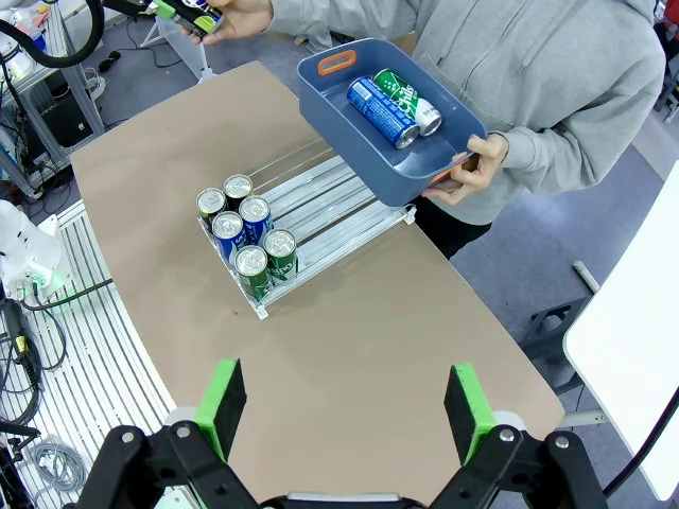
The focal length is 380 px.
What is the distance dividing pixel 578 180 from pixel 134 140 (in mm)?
992

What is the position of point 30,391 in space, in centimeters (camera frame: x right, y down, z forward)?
(-75.6, 31.3, 67.7)

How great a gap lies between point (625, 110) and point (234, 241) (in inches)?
26.53

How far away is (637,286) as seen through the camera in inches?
31.27

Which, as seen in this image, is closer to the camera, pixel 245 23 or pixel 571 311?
pixel 245 23

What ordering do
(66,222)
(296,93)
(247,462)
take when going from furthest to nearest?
1. (296,93)
2. (66,222)
3. (247,462)

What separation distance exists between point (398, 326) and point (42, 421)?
2.837ft

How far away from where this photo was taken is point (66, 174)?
1714mm

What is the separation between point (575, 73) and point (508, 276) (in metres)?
1.470

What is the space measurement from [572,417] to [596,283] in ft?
3.858

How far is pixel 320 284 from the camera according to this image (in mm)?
722

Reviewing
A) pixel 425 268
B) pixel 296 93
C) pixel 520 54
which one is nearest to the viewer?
pixel 520 54

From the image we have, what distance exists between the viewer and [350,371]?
0.662 meters

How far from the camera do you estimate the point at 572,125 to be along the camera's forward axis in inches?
20.61

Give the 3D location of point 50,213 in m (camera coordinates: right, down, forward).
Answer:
(-1.578, -0.278, 1.658)

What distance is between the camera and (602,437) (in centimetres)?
149.0

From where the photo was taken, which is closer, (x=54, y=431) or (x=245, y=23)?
(x=245, y=23)

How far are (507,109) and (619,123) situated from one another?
196 millimetres

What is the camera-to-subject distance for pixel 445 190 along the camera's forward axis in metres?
0.551

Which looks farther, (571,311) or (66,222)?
(571,311)

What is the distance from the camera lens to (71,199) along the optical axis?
1703 millimetres

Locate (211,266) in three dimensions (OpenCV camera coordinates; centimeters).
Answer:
(-24.7, 0.5, 72.0)

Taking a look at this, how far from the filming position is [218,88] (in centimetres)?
92.0
